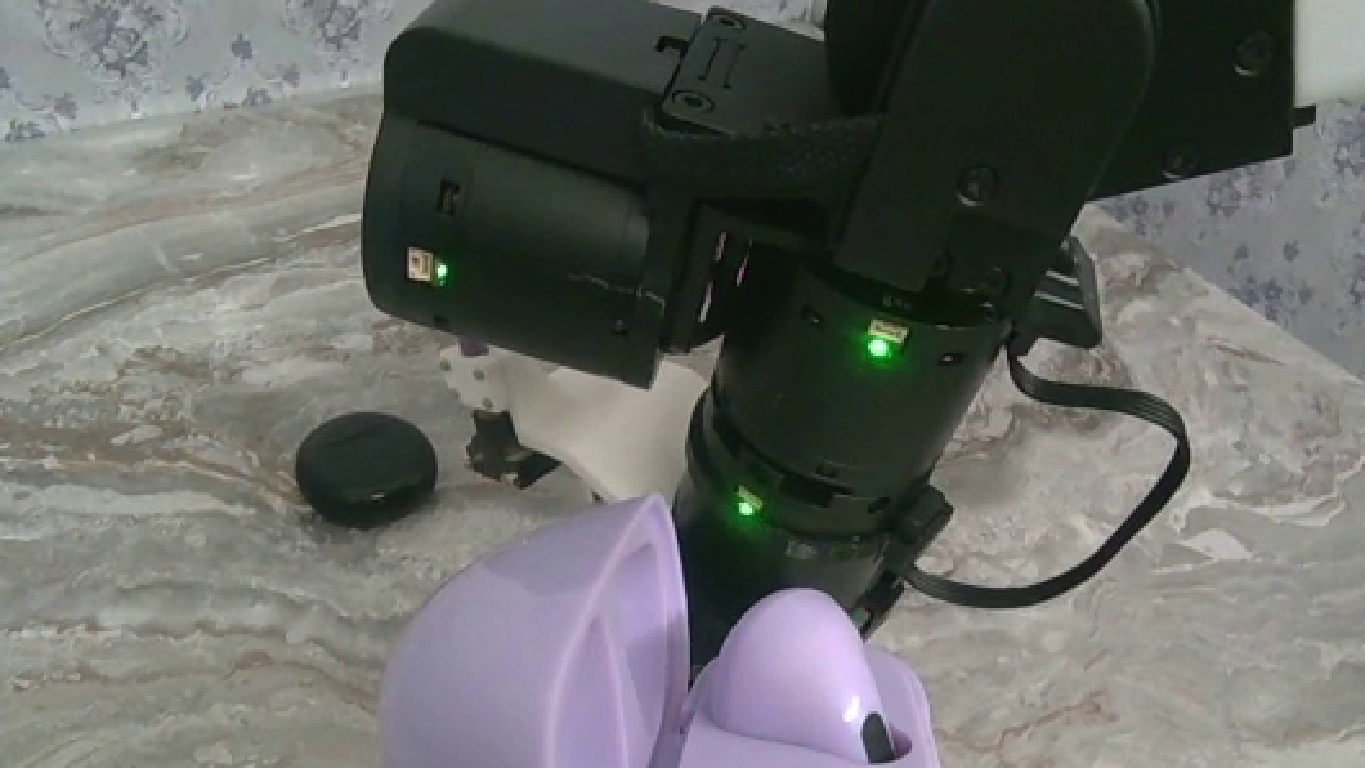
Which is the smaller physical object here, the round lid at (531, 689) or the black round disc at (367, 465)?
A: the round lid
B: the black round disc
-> A
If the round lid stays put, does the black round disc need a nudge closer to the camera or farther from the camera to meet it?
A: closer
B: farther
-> A
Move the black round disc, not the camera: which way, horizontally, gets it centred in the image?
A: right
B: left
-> A
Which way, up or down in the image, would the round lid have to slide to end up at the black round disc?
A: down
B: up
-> B
